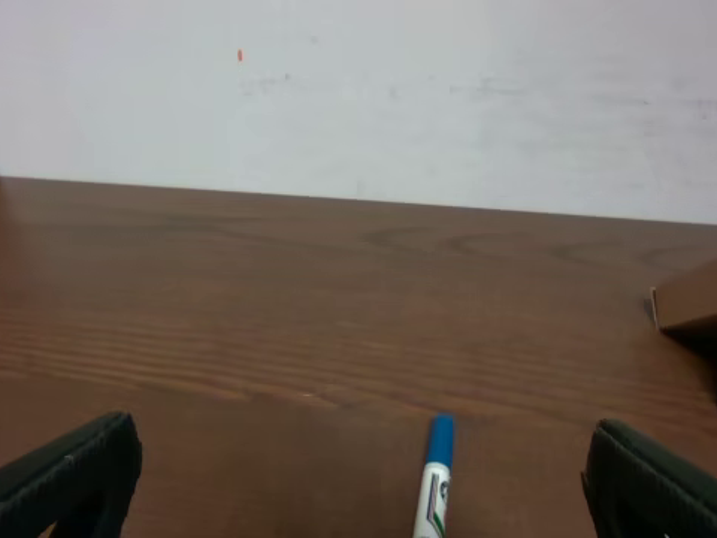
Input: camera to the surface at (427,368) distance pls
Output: 363mm
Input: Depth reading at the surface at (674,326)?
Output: 384mm
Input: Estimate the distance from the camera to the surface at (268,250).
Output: 511mm
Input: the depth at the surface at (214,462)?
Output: 288mm
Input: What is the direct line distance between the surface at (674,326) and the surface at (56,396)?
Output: 465mm
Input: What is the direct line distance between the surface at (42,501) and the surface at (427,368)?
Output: 312mm
